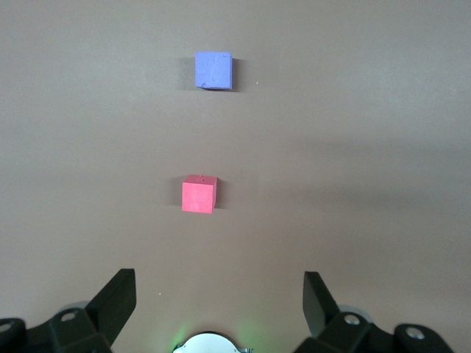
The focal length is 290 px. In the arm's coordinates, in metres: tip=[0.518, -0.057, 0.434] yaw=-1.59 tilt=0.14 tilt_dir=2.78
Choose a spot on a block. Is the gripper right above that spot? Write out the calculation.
Block: at (213, 70)
Spot straight below the gripper: (242, 163)
Error right in the image ≈ -0.045 m
Error up in the image ≈ 0.176 m
Image right, in the arm's axes = (cos(yaw), sin(yaw)) = (cos(-1.59), sin(-1.59)) = (-0.019, -1.000)
Image up, in the arm's axes = (-sin(yaw), cos(yaw)) = (1.000, -0.019)
Move = error right × image right + error up × image up = -0.045 × (-0.019, -1.000) + 0.176 × (1.000, -0.019) = (0.177, 0.042) m
Goal = tip + move = (0.518, -0.057) + (0.177, 0.042) = (0.695, -0.015) m
Length of the move = √(0.177² + 0.042²) = 0.182 m
Lined up (within 0.02 m)? 0.182 ≥ 0.02, so no
